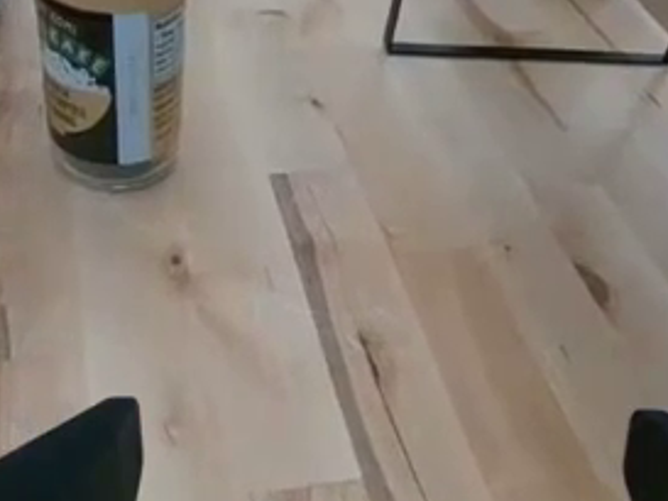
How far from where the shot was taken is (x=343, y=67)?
46.8cm

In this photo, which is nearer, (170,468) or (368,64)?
(170,468)

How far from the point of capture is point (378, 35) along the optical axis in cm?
50.1

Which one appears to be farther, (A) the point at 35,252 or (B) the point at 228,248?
(B) the point at 228,248

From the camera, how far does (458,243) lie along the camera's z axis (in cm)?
37.3

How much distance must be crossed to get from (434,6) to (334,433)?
35.1 centimetres

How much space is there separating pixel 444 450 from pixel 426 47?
0.286m

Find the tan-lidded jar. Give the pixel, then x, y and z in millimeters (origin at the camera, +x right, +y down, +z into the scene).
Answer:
[111,35], at (-84, -81, 303)

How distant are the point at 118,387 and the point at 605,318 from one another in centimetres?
21.2

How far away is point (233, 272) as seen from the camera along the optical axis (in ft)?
1.098

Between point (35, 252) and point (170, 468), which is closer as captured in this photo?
point (170, 468)

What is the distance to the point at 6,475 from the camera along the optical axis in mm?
78

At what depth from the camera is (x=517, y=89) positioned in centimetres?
48.4

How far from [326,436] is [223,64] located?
0.244 meters

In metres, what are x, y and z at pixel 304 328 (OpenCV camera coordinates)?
(-0.012, 0.032, 0.319)

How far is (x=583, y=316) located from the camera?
1.156ft

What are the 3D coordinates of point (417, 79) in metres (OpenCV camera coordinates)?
(0.048, -0.099, 0.473)

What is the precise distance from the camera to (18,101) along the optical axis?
393 mm
